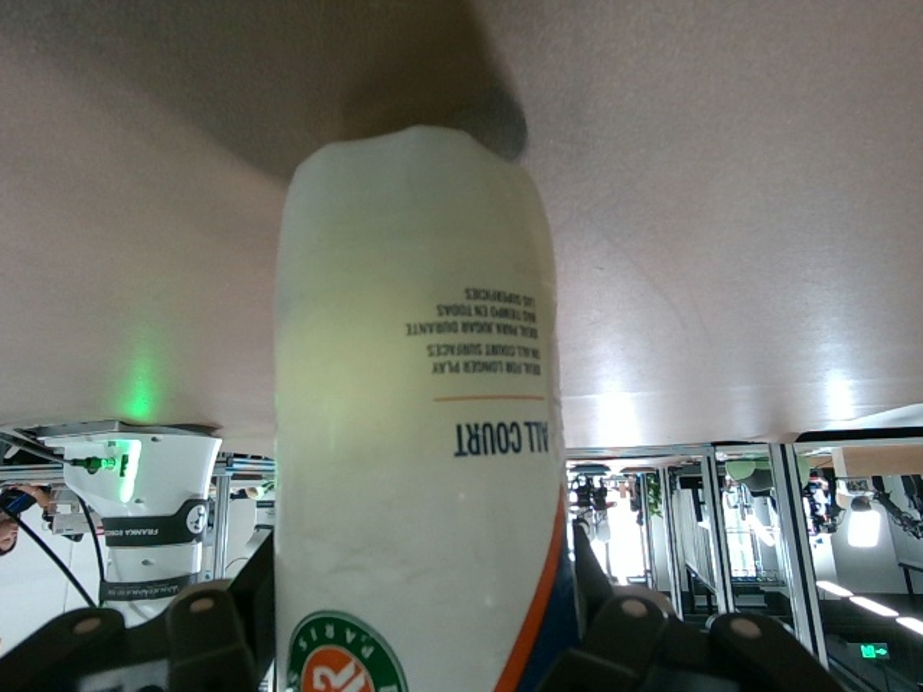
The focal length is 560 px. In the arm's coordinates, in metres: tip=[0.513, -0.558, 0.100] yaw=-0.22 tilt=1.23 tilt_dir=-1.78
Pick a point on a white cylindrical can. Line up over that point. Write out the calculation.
White cylindrical can: at (424, 568)
Spot straight below the gripper: (421, 222)
Gap right in the picture ≈ 0.003 m
Gap up in the picture ≈ 0.061 m, after correcting for the viewing angle (in raw pixels, the point is below the landing spot)
Picture right, in the arm's axes = (cos(yaw), sin(yaw)) = (cos(-0.22), sin(-0.22)) = (0.976, -0.218)
Picture up, in the arm's axes = (-sin(yaw), cos(yaw)) = (0.218, 0.976)
Move = gap right × picture right + gap up × picture up = 0.003 × (0.976, -0.218) + 0.061 × (0.218, 0.976) = (0.016, 0.059) m
New position = tip + move = (0.513, -0.558) + (0.016, 0.059) = (0.529, -0.499) m
Length of the move = √(0.016² + 0.059²) = 0.061 m
Lined up already (within 0.02 m)? 0.061 ≥ 0.02, so no
